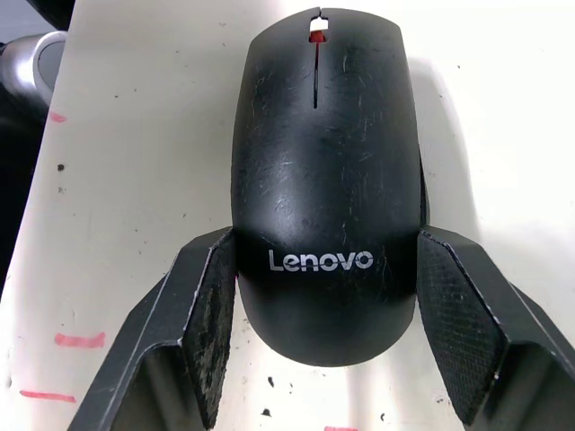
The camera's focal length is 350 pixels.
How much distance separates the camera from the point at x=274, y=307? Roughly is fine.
4 inches
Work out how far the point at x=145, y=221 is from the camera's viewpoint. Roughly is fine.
5 inches
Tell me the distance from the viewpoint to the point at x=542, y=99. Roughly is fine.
5 inches
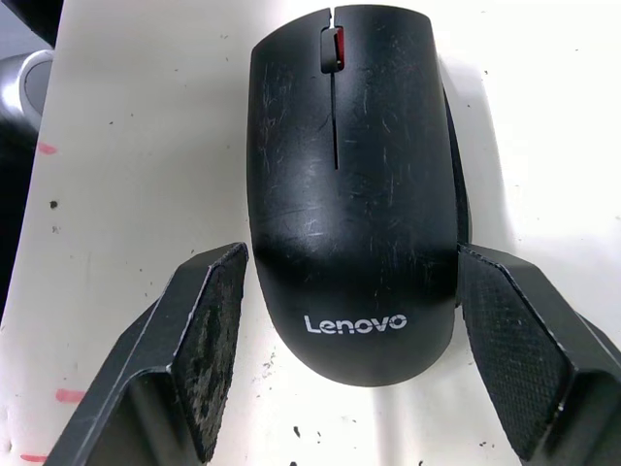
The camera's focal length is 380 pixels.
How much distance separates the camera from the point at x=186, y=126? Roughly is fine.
6 inches
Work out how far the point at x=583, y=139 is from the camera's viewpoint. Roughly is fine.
5 inches
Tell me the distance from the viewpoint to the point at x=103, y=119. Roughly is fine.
6 inches
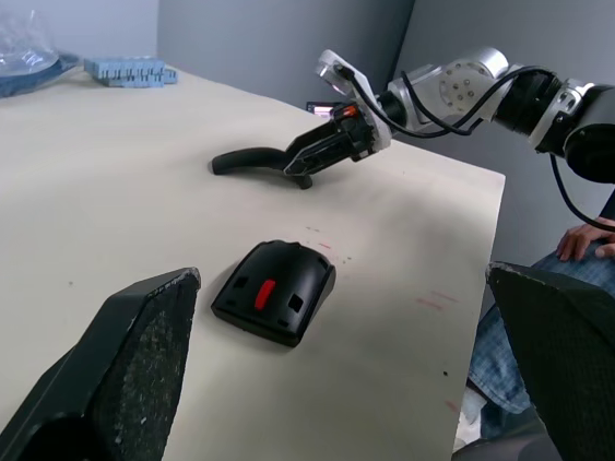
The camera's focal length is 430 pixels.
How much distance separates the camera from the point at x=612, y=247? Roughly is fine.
34 inches
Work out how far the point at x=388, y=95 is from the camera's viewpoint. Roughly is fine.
18 inches
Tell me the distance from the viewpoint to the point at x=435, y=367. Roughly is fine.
10 inches
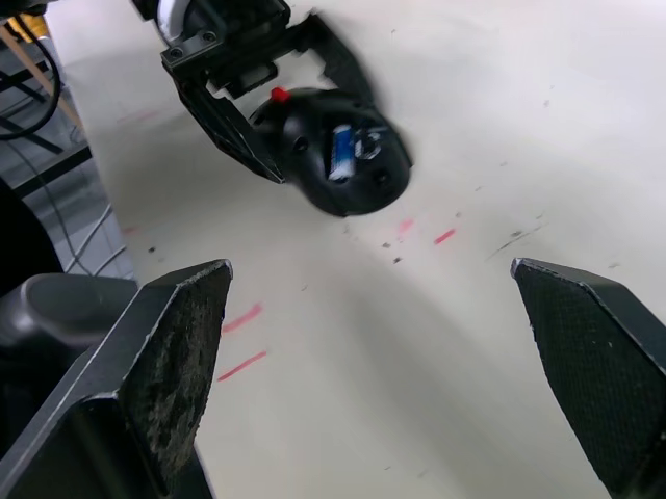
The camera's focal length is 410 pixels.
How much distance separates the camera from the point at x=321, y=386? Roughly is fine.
6 inches
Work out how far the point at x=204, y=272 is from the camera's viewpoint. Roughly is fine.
3 inches
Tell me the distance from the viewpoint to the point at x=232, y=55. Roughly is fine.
9 inches
